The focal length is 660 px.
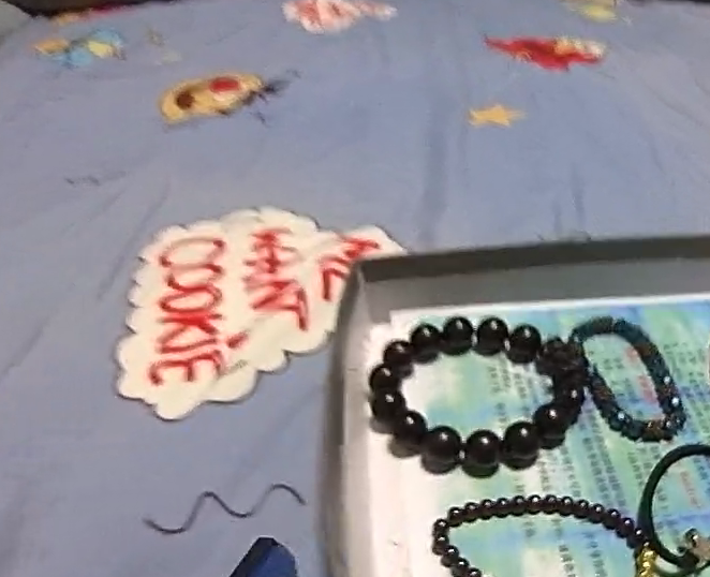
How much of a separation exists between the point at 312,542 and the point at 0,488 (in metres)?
0.138

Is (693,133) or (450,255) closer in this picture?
(450,255)

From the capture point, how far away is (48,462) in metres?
0.247

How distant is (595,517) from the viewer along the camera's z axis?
0.674 ft

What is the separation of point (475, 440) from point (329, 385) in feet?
0.183

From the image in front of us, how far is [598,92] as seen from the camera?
0.550 meters

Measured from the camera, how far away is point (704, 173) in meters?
0.417

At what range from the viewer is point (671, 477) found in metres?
0.216

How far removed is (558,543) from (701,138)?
1.300ft

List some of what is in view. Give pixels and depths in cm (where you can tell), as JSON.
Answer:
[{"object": "big black bead bracelet", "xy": [487, 456]}, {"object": "grey tray", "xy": [344, 493], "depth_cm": 20.8}, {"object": "star charm", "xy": [696, 547], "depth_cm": 18.3}]

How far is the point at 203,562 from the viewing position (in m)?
0.209

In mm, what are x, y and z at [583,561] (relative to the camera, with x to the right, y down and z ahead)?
(72, 90, 194)

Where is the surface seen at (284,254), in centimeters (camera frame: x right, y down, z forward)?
(-3.8, -1.8, 35.0)

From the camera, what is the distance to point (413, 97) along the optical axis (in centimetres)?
54.8

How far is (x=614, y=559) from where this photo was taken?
0.634 ft

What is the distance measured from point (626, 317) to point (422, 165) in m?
0.193

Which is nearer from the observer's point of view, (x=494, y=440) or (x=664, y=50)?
(x=494, y=440)

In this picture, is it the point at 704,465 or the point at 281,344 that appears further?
the point at 281,344
